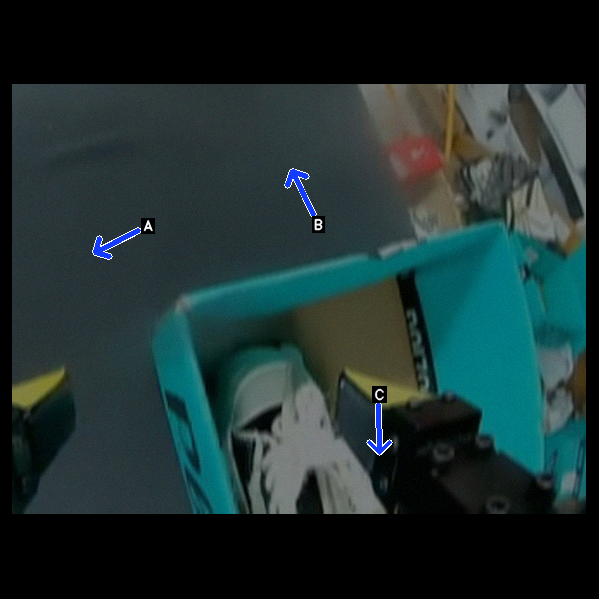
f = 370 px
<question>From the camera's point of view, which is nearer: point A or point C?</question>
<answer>point C</answer>
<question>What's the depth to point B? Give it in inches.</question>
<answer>15.1 inches</answer>
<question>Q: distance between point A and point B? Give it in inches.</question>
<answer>8.9 inches</answer>
